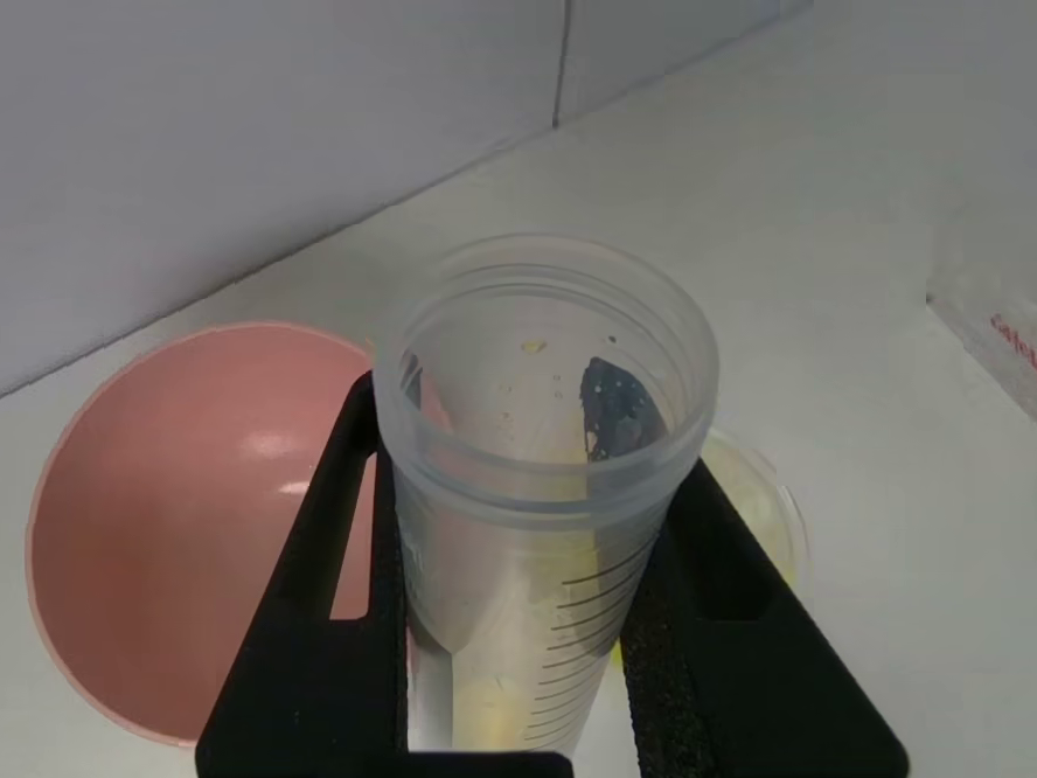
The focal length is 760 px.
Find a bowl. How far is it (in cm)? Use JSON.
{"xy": [178, 471], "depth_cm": 31.5}
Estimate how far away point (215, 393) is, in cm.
30.4
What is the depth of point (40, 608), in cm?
25.2
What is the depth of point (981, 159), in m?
0.374
